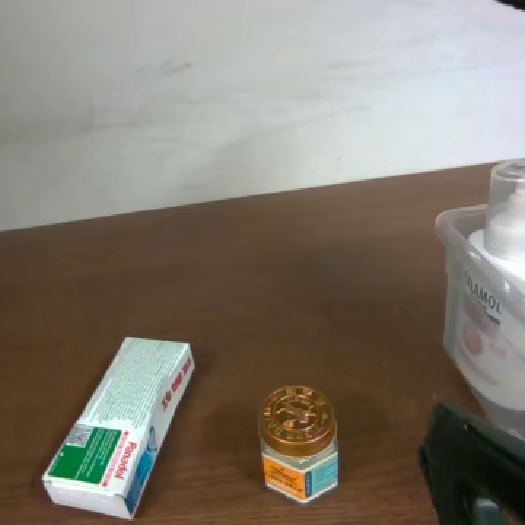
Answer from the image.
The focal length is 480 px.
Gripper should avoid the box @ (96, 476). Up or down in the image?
up
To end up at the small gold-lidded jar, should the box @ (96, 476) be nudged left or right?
right
